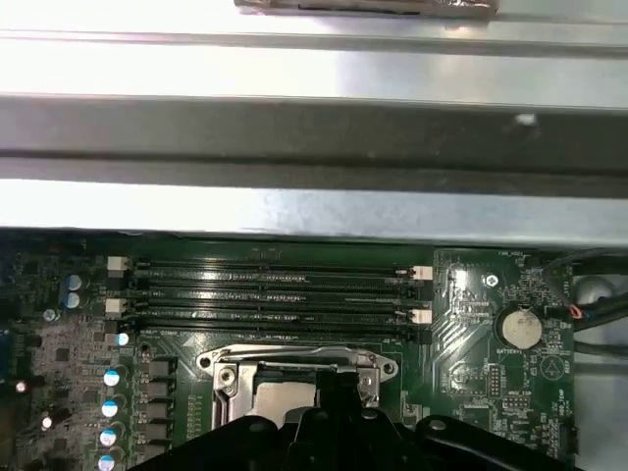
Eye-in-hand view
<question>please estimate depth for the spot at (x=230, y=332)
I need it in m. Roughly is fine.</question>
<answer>0.20 metres.</answer>
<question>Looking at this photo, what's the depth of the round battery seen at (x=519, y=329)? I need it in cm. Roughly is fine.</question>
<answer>19 centimetres.</answer>
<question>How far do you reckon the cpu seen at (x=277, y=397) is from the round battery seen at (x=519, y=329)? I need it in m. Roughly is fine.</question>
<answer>0.13 metres.</answer>
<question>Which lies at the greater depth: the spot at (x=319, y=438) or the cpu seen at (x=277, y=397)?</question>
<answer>The cpu seen at (x=277, y=397).</answer>
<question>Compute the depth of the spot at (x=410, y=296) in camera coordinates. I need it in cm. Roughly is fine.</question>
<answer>19 centimetres.</answer>
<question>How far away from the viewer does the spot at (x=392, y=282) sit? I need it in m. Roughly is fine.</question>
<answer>0.20 metres.</answer>
